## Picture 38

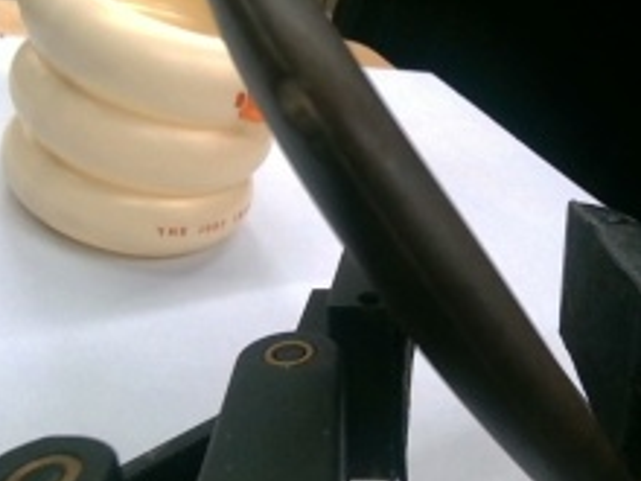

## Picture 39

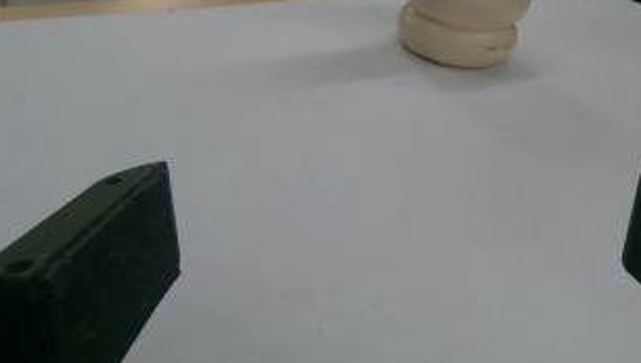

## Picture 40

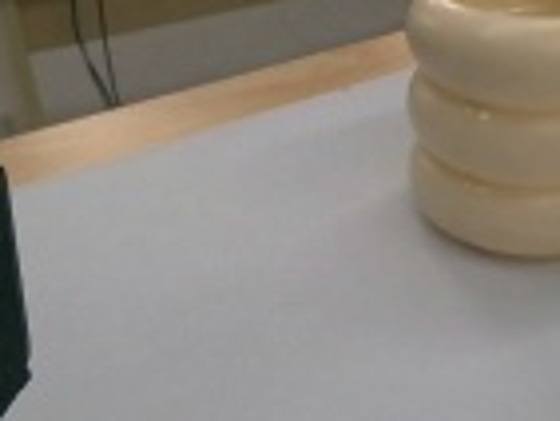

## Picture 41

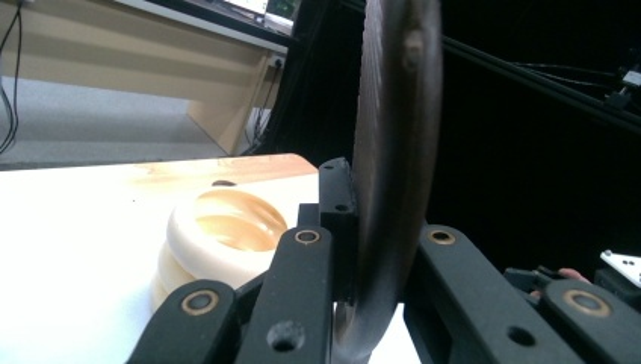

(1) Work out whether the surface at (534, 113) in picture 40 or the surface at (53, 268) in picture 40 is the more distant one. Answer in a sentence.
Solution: Of the surface at (534, 113) in picture 40 and the surface at (53, 268) in picture 40, the one with the larger depth is the surface at (53, 268) in picture 40.
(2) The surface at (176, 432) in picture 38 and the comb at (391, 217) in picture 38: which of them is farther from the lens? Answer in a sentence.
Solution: Between the surface at (176, 432) in picture 38 and the comb at (391, 217) in picture 38, the greater distance from the camera belongs to the surface at (176, 432) in picture 38.
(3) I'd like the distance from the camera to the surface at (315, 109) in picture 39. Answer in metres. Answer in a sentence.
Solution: The camera sees the surface at (315, 109) in picture 39 at a depth of 0.298 m.
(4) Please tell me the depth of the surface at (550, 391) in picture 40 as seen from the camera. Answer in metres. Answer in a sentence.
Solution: In camera coordinates, the surface at (550, 391) in picture 40 has a depth of 0.281 m.
